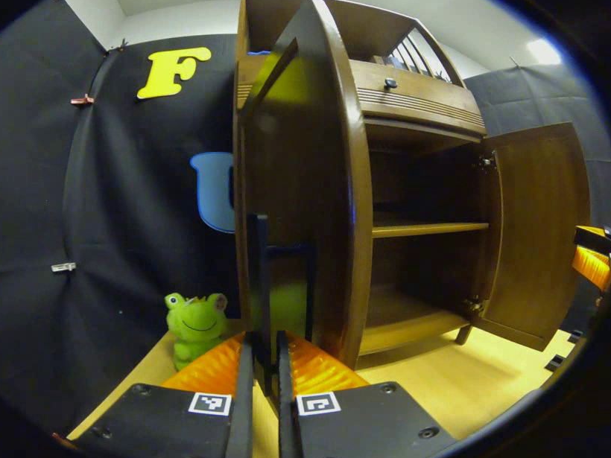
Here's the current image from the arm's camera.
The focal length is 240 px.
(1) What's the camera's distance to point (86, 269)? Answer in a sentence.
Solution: The depth of point (86, 269) is 57.5 centimetres.
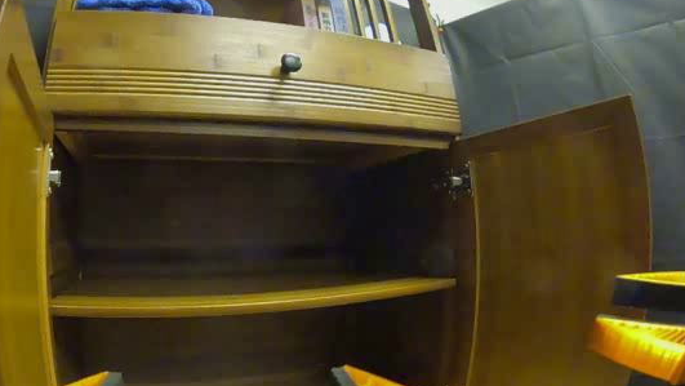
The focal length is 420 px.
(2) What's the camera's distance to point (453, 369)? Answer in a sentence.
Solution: The depth of point (453, 369) is 57.5 centimetres.
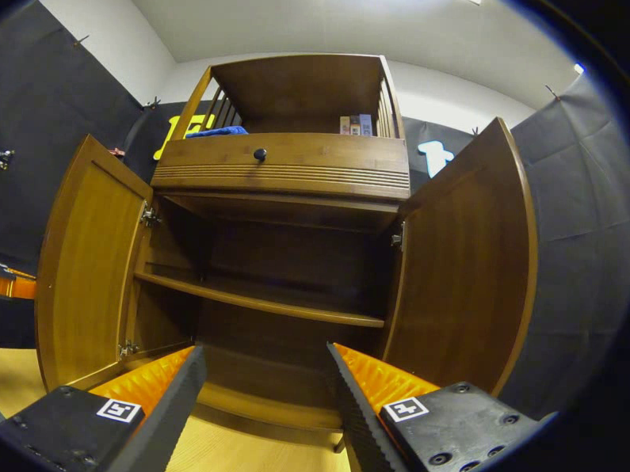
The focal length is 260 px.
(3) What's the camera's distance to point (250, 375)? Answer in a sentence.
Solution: The depth of point (250, 375) is 65.5 centimetres.
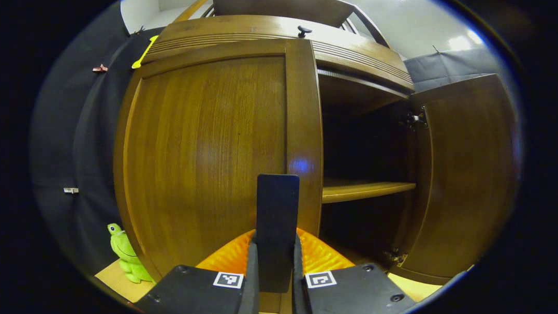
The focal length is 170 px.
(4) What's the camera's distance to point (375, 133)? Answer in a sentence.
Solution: The depth of point (375, 133) is 41.1 centimetres.
